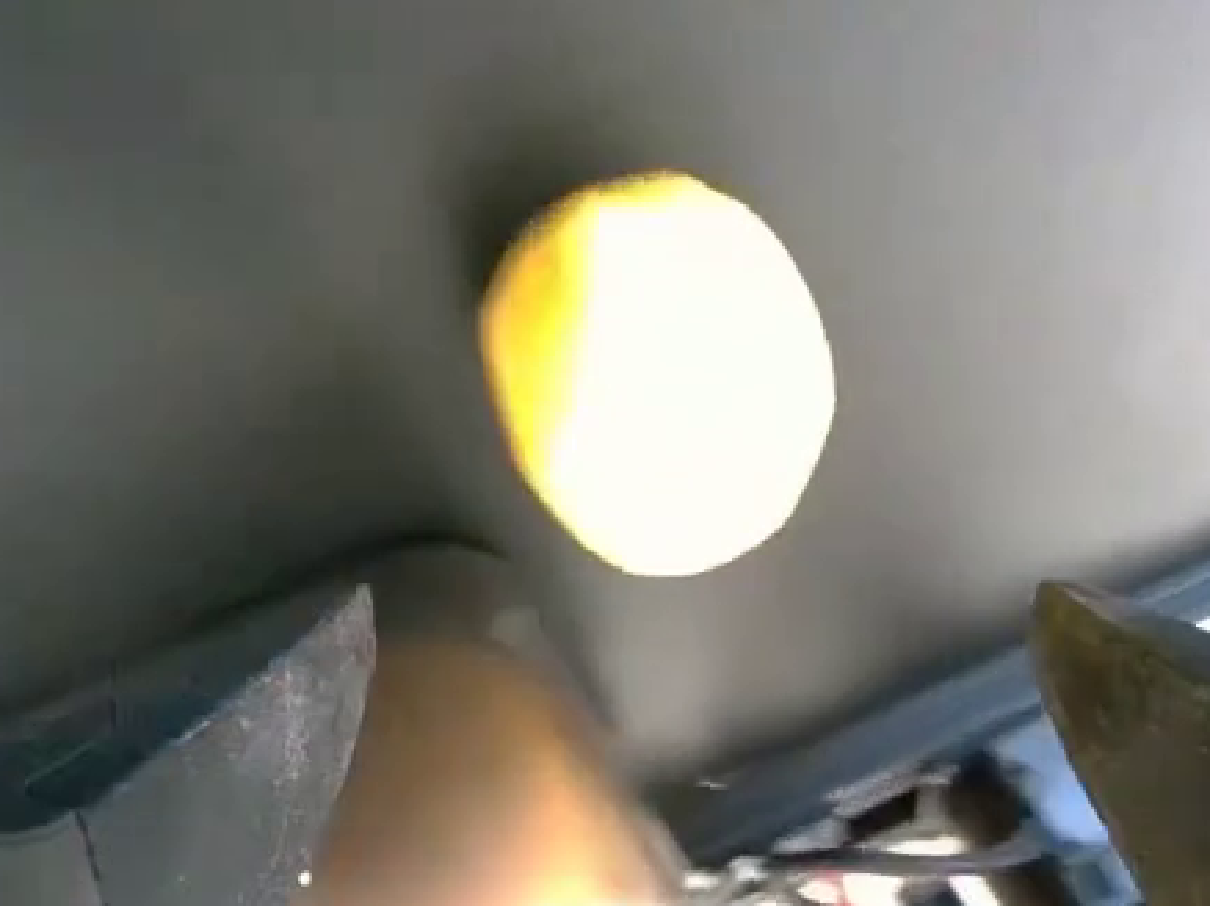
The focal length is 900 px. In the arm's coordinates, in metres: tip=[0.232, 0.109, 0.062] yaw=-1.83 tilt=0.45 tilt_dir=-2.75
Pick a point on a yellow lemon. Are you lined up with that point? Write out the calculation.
Yellow lemon: at (658, 374)
Spot straight below the gripper: (640, 446)
Offset right in the image ~ 0.004 m
Offset up in the image ~ 0.010 m
Image right, in the arm's axes = (cos(yaw), sin(yaw)) = (cos(-1.83), sin(-1.83)) = (-0.256, -0.967)
Image up, in the arm's axes = (-sin(yaw), cos(yaw)) = (0.967, -0.256)
Move = offset right * image right + offset up * image up = 0.004 * (-0.256, -0.967) + 0.010 * (0.967, -0.256) = (0.009, -0.006) m
Target = tip + move = (0.232, 0.109) + (0.009, -0.006) = (0.241, 0.103) m
Length of the move = sqrt(0.009**2 + (-0.006)**2) = 0.011 m
Lined up (within 0.02 m)? 0.011 < 0.02, so yes
